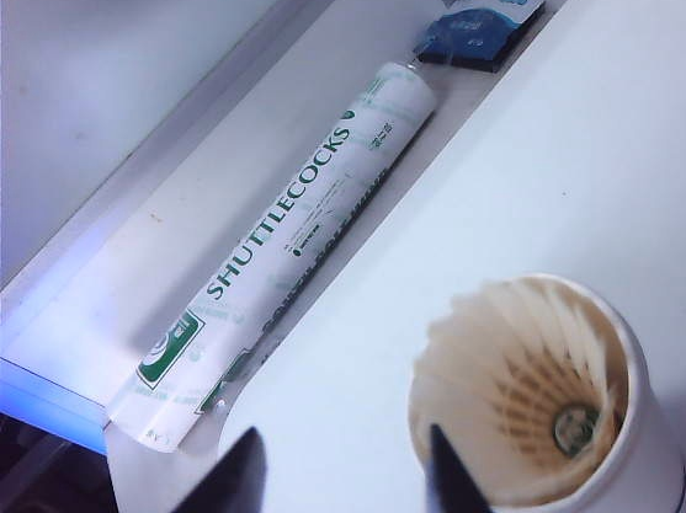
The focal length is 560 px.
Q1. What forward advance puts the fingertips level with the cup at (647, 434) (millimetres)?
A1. 37 millimetres

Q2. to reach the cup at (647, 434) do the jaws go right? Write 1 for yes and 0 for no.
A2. 1

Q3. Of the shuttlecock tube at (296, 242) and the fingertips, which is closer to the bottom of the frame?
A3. the fingertips

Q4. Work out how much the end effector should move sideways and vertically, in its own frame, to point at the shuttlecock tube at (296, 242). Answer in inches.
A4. left 3.6 inches, then down 7.8 inches

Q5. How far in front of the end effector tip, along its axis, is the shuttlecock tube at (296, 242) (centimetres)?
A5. 34.7 centimetres

